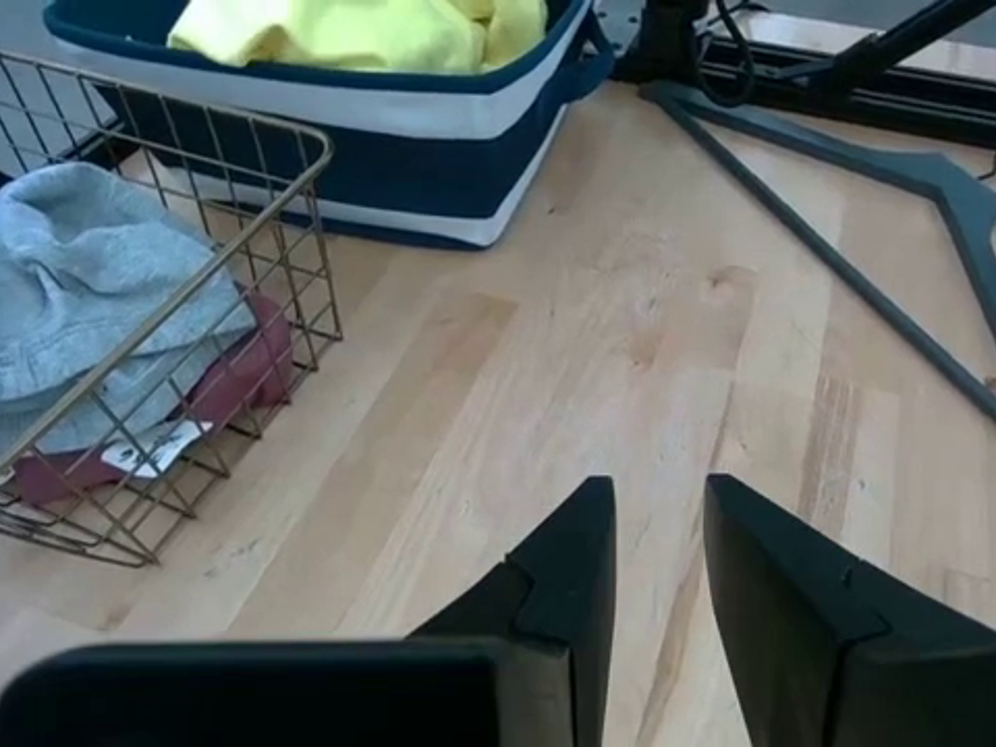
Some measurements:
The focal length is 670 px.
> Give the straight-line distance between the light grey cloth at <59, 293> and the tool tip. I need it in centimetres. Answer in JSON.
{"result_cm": 31}
